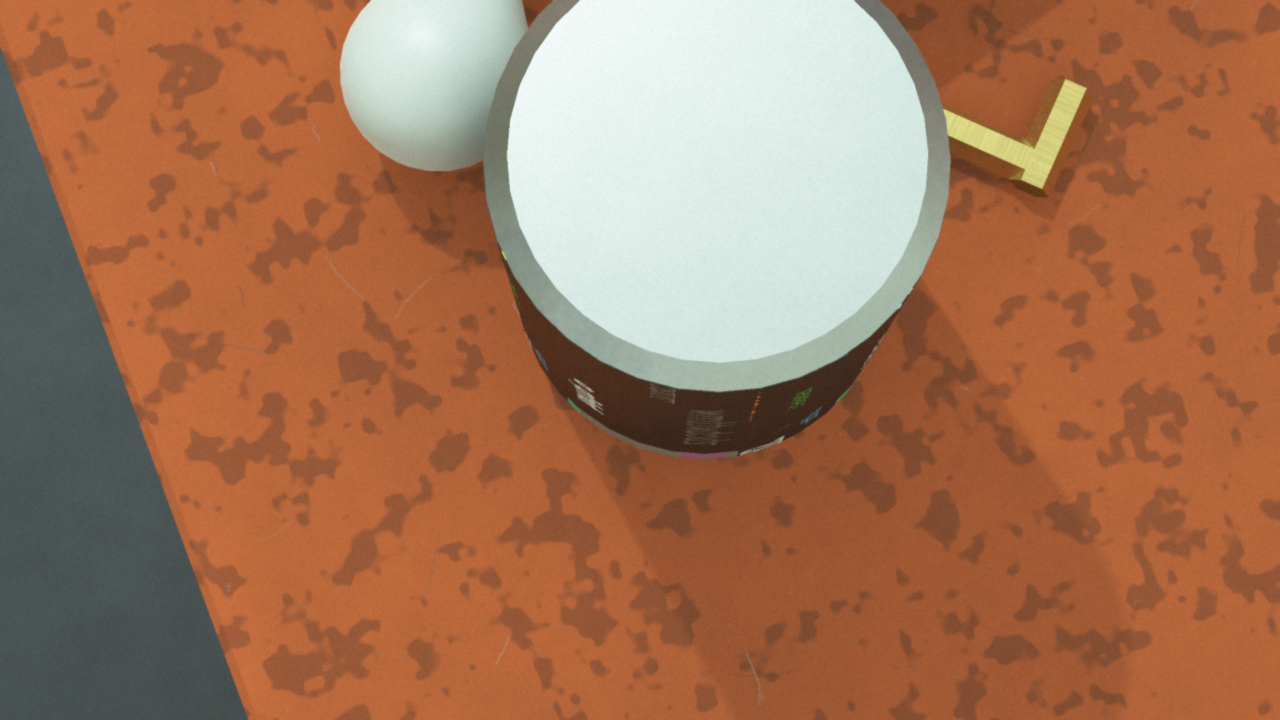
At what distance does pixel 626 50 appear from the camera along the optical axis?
39.5cm

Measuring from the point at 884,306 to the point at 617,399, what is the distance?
59mm

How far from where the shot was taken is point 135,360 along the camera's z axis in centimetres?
50.0

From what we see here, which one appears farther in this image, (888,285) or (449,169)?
(449,169)

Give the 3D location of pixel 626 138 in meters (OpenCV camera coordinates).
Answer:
(-0.002, -0.035, 0.393)

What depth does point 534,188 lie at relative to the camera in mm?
392

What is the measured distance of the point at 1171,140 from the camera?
506mm

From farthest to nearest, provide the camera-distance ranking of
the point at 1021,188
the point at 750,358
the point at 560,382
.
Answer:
the point at 1021,188 → the point at 560,382 → the point at 750,358

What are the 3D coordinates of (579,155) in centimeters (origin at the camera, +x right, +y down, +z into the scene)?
(-0.9, -3.2, 39.3)

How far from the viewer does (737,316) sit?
389 millimetres

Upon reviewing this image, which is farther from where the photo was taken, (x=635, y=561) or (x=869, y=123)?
(x=635, y=561)

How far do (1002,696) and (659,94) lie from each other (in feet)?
0.522

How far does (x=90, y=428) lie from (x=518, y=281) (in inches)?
39.49

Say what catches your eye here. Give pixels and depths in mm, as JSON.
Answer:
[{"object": "can", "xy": [713, 208], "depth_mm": 392}]

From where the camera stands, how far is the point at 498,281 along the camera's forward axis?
1.647ft

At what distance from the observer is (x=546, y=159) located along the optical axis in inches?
15.47

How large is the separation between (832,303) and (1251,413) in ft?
0.469

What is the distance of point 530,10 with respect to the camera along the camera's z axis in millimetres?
510
